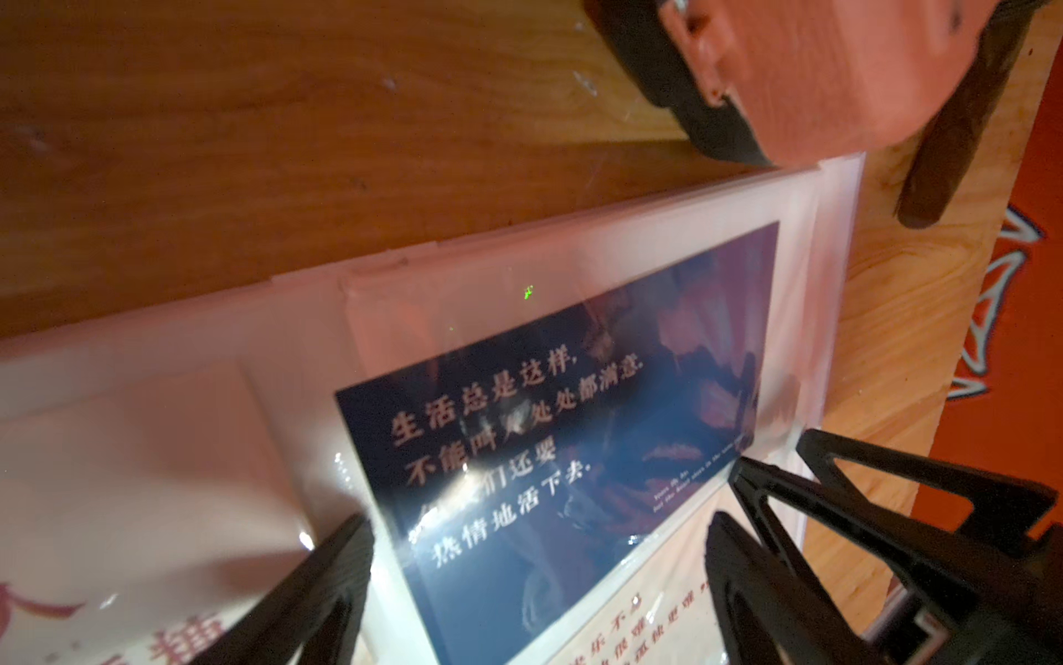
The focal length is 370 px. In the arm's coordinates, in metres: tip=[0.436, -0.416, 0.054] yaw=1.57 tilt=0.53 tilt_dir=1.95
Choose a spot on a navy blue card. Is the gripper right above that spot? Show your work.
Navy blue card: at (533, 446)
Going straight down, the gripper lands at: (509, 489)
Error right in the image ≈ 0.008 m
Error up in the image ≈ 0.010 m
Image right, in the arm's axes = (cos(yaw), sin(yaw)) = (cos(1.57), sin(1.57)) = (0.001, 1.000)
Image up, in the arm's axes = (-sin(yaw), cos(yaw)) = (-1.000, 0.001)
Move = error right · image right + error up · image up = 0.008 · (0.001, 1.000) + 0.010 · (-1.000, 0.001) = (-0.010, 0.008) m
Target = tip + move = (0.436, -0.416) + (-0.010, 0.008) = (0.426, -0.408) m
Distance to move = √((-0.010)² + 0.008²) = 0.013 m
Lined up (within 0.02 m)? 0.013 < 0.02, so yes
